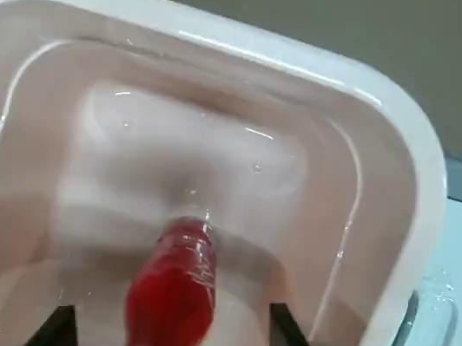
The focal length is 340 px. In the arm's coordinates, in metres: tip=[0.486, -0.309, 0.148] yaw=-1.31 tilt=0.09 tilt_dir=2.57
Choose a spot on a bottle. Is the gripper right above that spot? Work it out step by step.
Bottle: at (175, 292)
Spot straight below the gripper: (180, 287)
Error right in the image ≈ -0.001 m
Error up in the image ≈ -0.001 m
Image right, in the arm's axes = (cos(yaw), sin(yaw)) = (cos(-1.31), sin(-1.31)) = (0.258, -0.966)
Image up, in the arm's axes = (-sin(yaw), cos(yaw)) = (0.966, 0.258)
Move = error right × image right + error up × image up = -0.001 × (0.258, -0.966) + (-0.001) × (0.966, 0.258) = (-0.001, 0.001) m
New position = tip + move = (0.486, -0.309) + (-0.001, 0.001) = (0.485, -0.308) m
Length of the move = √((-0.001)² + 0.001²) = 0.001 m
Lined up (within 0.02 m)? 0.001 < 0.02, so yes
